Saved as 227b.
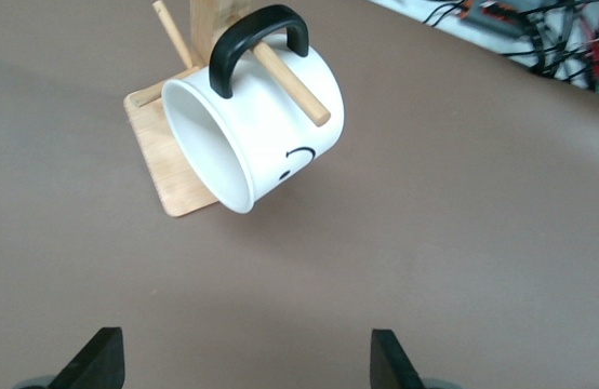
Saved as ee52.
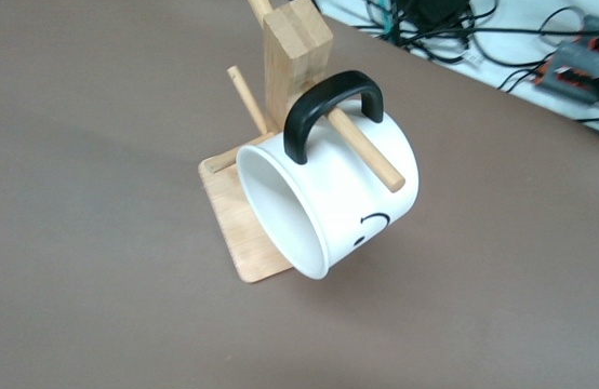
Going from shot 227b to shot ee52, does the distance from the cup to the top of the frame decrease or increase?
increase

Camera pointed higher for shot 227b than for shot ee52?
no

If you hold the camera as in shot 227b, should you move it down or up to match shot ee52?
up

